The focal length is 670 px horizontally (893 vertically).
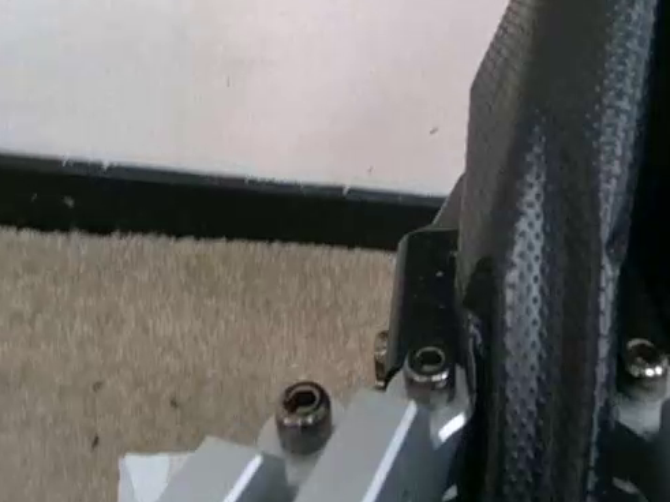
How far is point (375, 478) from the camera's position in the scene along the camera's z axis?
0.274ft

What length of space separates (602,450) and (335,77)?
46.5 centimetres

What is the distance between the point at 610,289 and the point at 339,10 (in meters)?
0.434

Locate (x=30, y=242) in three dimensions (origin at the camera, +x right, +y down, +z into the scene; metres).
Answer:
(-0.239, -0.008, 0.582)

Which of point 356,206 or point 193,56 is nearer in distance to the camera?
point 193,56

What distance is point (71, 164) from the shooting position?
1.841 feet

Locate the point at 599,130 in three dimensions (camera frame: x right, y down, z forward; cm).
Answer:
(4.1, -1.4, 9.8)

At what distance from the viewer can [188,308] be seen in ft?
1.905

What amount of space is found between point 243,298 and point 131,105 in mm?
150

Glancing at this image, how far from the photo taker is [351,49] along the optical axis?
20.68 inches

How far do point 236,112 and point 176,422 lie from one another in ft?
0.598

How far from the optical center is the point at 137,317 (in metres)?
0.566

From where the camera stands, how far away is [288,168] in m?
0.593

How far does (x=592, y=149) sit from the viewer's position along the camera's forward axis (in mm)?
98

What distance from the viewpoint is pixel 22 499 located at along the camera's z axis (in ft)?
1.575

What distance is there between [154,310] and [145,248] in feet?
0.164

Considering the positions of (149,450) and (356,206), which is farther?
(356,206)

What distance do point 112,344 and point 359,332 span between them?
19.7 cm

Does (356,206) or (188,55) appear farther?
(356,206)

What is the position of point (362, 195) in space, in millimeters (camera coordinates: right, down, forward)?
(26, -38, 614)

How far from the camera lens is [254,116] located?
1.822 feet
